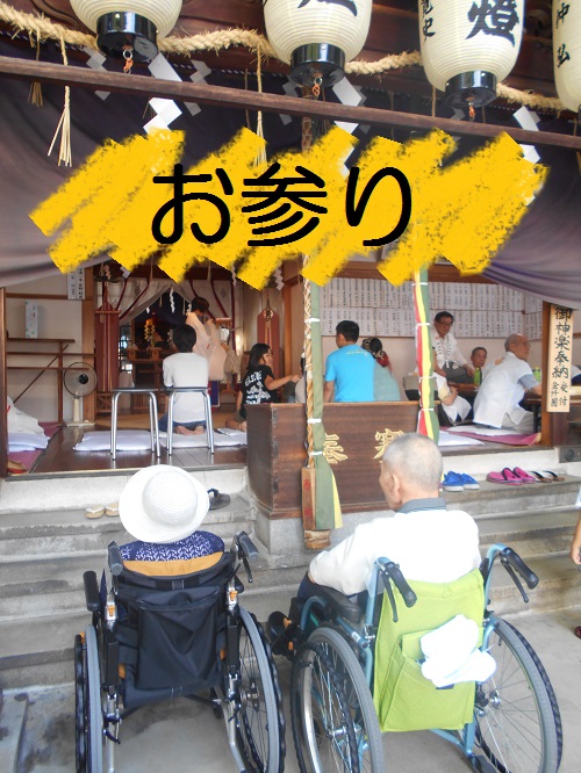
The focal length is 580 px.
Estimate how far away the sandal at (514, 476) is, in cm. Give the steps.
Edge pixels: (503, 468), (521, 484)
Real size ≈ 16.7 cm
Size in the image = sqrt((521 - 503)^2 + (484 - 468)^2) = 24 px
Distance = focal length * real size / size in the image = 580 * 16.7 / 24 = 403.6 cm
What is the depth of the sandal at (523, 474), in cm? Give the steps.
Edge pixels: (514, 467), (535, 483)
Real size ≈ 18.4 cm
Size in the image = sqrt((535 - 514)^2 + (483 - 467)^2) = 26 px
Distance = focal length * real size / size in the image = 580 * 18.4 / 26 = 410.5 cm
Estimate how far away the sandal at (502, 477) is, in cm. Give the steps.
Edge pixels: (486, 477), (522, 481)
Real size ≈ 26.6 cm
Size in the image = sqrt((522 - 486)^2 + (481 - 477)^2) = 36 px
Distance = focal length * real size / size in the image = 580 * 26.6 / 36 = 428.6 cm
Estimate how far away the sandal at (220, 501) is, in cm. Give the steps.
Edge pixels: (209, 499), (230, 499)
Real size ≈ 13.2 cm
Size in the image = 230 - 209 = 21 px
Distance = focal length * real size / size in the image = 580 * 13.2 / 21 = 364.6 cm
